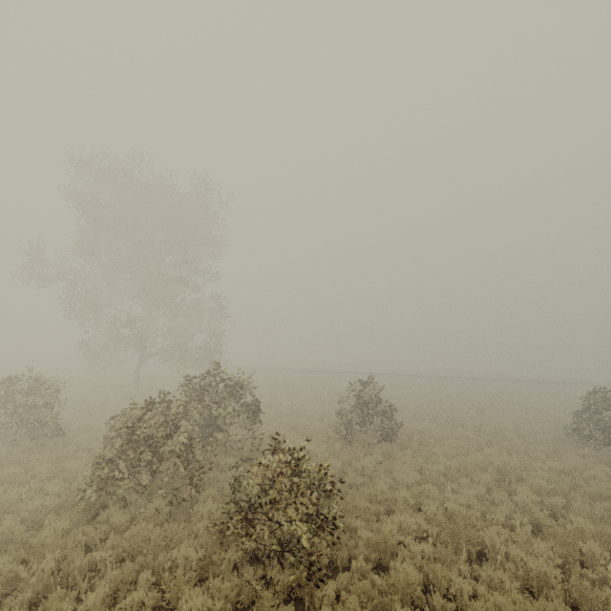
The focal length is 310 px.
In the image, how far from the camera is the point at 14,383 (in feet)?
39.0

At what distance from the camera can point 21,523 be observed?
24.2 feet

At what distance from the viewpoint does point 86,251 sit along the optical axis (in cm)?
2009

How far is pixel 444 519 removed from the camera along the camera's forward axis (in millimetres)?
7918

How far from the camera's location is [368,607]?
493cm

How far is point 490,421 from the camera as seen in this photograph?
61.1 feet

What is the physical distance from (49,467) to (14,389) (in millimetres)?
3919

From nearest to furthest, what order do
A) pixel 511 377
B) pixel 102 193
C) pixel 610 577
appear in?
pixel 610 577
pixel 102 193
pixel 511 377

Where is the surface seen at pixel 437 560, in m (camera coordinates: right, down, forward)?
(2.78, 5.36, 6.41)

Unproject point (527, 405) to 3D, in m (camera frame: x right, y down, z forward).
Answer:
(17.46, 7.85, 24.03)

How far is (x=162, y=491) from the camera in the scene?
7.86 meters

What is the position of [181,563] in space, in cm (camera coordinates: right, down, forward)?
(-243, 508, 601)

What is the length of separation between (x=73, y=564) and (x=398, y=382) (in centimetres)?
3259

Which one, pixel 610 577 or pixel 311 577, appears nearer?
pixel 311 577

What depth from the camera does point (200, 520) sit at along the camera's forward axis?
7.70m

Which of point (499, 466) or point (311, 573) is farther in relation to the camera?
point (499, 466)

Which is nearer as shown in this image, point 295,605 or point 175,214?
point 295,605

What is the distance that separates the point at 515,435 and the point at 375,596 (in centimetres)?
1368

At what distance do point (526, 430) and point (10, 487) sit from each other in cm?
2088

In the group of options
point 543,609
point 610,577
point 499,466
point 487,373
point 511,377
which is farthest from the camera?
point 487,373

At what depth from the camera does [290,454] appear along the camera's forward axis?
6.55 metres

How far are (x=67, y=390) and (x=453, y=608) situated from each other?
2514 cm

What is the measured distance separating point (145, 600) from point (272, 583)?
2226mm
